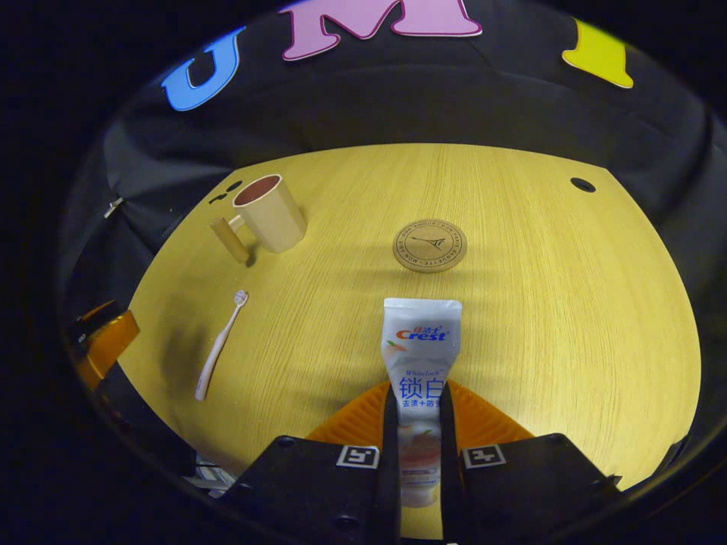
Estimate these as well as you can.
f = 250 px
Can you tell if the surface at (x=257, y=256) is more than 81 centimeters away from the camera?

Nope.

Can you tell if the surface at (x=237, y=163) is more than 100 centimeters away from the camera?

Nope.

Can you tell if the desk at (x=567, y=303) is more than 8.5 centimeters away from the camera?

Yep.

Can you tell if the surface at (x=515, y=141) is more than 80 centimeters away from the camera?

Nope.

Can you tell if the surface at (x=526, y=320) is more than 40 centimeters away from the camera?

Nope.

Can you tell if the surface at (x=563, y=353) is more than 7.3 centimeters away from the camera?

Yep.

